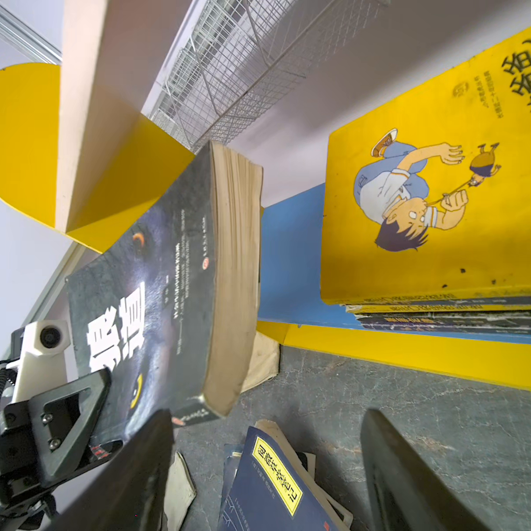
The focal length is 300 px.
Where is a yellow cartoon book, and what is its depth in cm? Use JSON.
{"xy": [507, 185], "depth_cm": 15.4}
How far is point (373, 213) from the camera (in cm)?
21.8
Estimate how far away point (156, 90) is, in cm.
61.7
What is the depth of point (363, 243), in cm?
21.8
